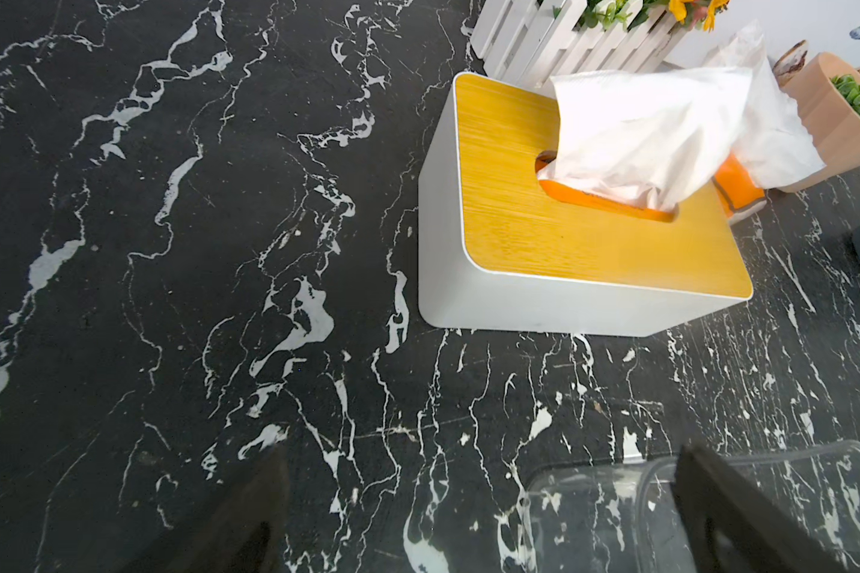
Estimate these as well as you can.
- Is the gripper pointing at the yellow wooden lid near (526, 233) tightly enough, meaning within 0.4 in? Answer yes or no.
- no
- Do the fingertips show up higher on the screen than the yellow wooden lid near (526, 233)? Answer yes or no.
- No.
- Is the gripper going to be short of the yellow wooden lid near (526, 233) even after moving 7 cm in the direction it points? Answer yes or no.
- yes
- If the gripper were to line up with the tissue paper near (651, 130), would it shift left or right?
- It's right for the tissue paper near (651, 130).
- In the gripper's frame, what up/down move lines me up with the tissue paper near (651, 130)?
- It's 0.035 m up.
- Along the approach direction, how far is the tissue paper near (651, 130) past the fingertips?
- Around 0.172 m forward.
